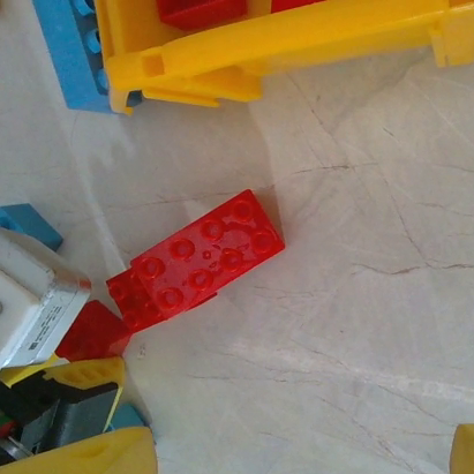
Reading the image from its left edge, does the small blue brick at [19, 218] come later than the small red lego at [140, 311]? no
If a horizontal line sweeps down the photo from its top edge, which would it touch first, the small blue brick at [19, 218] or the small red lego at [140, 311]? the small blue brick
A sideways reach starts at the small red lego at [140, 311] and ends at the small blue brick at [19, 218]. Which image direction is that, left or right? left
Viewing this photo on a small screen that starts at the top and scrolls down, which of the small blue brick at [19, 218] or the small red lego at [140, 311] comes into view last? the small red lego
